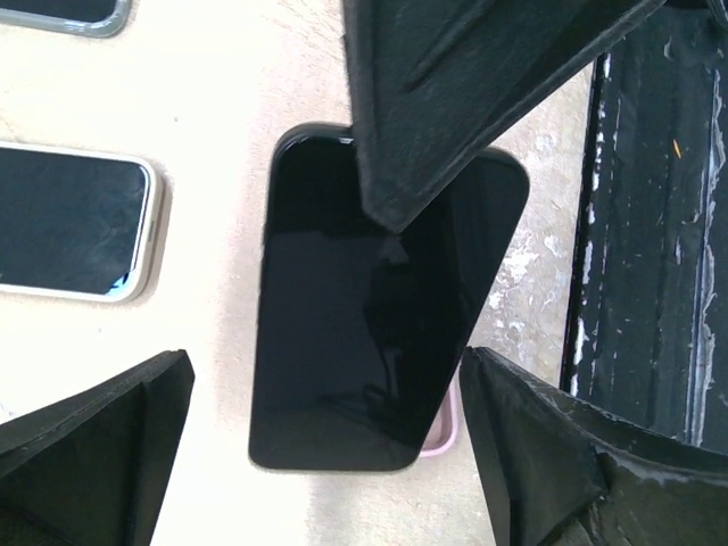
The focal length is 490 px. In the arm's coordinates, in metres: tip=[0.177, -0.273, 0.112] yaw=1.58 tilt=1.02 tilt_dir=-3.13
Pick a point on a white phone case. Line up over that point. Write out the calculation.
White phone case: pixel (133, 287)
Going straight down, the gripper lands at: (328, 360)
Offset right in the picture ≈ -0.100 m
Offset up in the picture ≈ 0.037 m
Picture right, in the arm's axes = (cos(yaw), sin(yaw)) = (cos(1.58), sin(1.58)) = (-0.009, 1.000)
Picture up, in the arm's axes = (-sin(yaw), cos(yaw)) = (-1.000, -0.009)
Move = offset right · picture right + offset up · picture up = -0.100 · (-0.009, 1.000) + 0.037 · (-1.000, -0.009) = (-0.036, -0.100) m
Goal = tip + move = (0.177, -0.273) + (-0.036, -0.100) = (0.141, -0.373) m
Distance to move = √((-0.036)² + (-0.100)²) = 0.106 m
Already lined up (within 0.02 m)? 0.106 ≥ 0.02, so no
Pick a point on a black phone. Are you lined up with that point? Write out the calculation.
Black phone: pixel (374, 295)
Going straight down, the gripper lands at: (328, 360)
Offset right in the picture ≈ 0.014 m
Offset up in the picture ≈ 0.019 m
Picture right, in the arm's axes = (cos(yaw), sin(yaw)) = (cos(1.58), sin(1.58)) = (-0.009, 1.000)
Picture up, in the arm's axes = (-sin(yaw), cos(yaw)) = (-1.000, -0.009)
Move = offset right · picture right + offset up · picture up = 0.014 · (-0.009, 1.000) + 0.019 · (-1.000, -0.009) = (-0.019, 0.014) m
Goal = tip + move = (0.177, -0.273) + (-0.019, 0.014) = (0.158, -0.259) m
Distance to move = √((-0.019)² + 0.014²) = 0.024 m
Lined up (within 0.02 m)? 0.024 ≥ 0.02, so no
